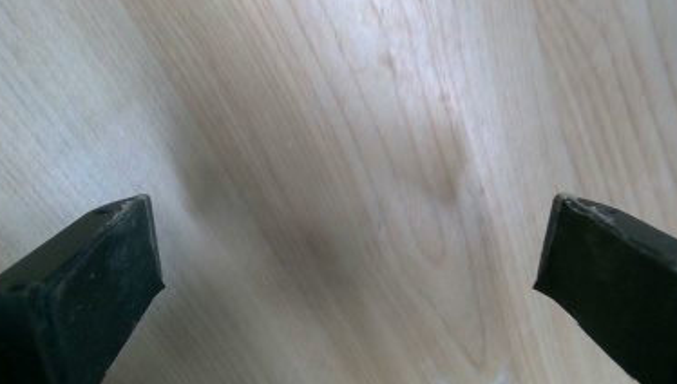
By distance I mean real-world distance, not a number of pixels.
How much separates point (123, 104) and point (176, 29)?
0.022 m

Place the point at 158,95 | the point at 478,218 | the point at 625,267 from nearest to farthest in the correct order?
the point at 625,267 < the point at 158,95 < the point at 478,218

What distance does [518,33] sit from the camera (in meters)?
0.099

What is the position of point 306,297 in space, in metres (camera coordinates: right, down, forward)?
(-0.009, 0.031, 0.116)

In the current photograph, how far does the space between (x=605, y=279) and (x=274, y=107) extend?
0.078 metres

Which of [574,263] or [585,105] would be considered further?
[585,105]

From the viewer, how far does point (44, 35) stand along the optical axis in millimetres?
85

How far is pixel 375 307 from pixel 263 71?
0.074 metres

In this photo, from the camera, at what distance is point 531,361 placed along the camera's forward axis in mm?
134

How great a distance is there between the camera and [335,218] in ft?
0.355

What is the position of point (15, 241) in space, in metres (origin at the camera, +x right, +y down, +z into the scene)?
(-0.085, 0.013, 0.100)

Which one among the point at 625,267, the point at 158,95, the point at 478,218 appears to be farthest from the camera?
the point at 478,218

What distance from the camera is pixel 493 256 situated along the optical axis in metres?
0.119

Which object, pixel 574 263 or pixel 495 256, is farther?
pixel 495 256

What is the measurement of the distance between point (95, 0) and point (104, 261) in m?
0.059

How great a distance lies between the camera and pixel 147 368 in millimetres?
117

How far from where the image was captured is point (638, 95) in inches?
4.28

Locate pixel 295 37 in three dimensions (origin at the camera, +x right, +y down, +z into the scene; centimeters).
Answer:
(-1.0, -3.6, 9.2)

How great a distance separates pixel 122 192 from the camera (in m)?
0.100

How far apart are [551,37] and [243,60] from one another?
0.251 feet

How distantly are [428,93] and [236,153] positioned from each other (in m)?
0.051

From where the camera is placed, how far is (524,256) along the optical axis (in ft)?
0.394

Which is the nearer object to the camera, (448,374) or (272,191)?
(272,191)
